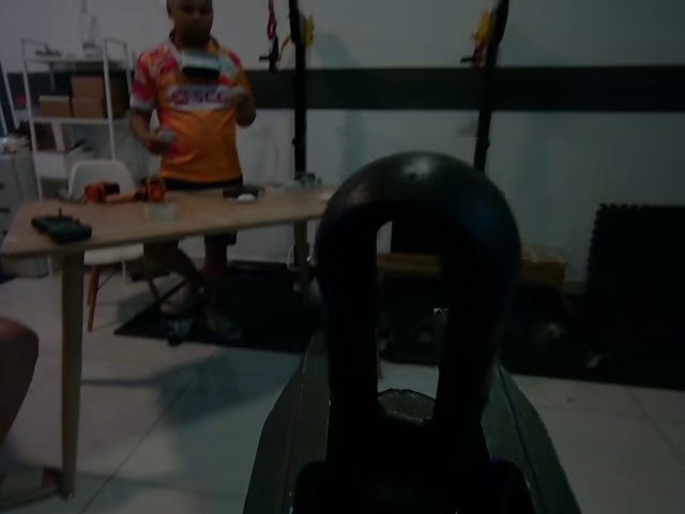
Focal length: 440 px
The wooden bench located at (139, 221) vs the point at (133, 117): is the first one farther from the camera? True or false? false
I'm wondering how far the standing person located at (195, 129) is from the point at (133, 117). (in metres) Roughly 0.22 m.
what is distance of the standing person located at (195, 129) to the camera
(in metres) Close to 1.55 m.
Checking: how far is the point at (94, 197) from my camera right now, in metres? Roughly 1.35 m.
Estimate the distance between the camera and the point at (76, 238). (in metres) The point at (76, 238) sits about 0.99 m away.
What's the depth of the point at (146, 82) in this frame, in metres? It's roughly 1.51 m from the lens.
